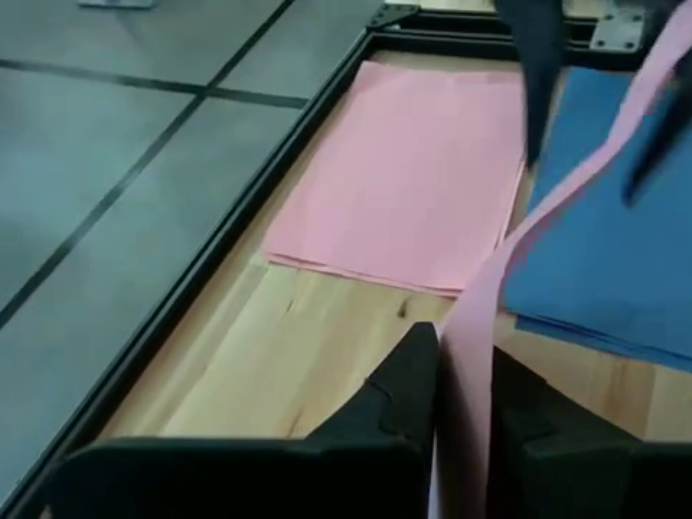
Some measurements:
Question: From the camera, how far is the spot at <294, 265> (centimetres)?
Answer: 47.3

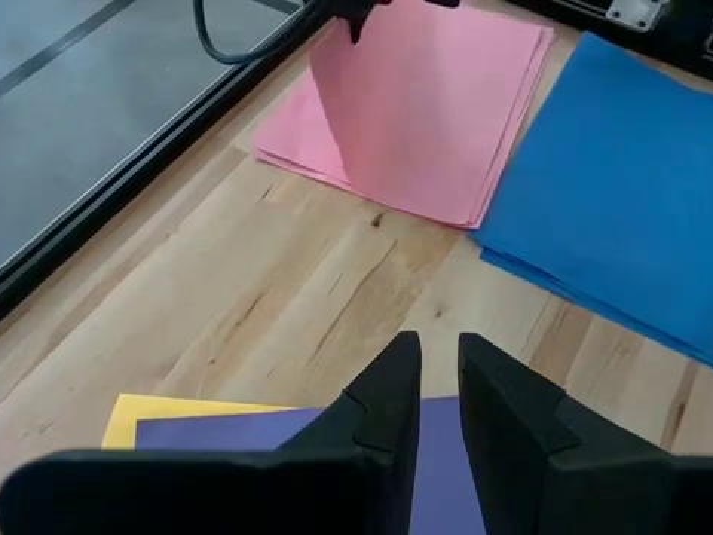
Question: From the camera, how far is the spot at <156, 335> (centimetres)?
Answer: 39.4

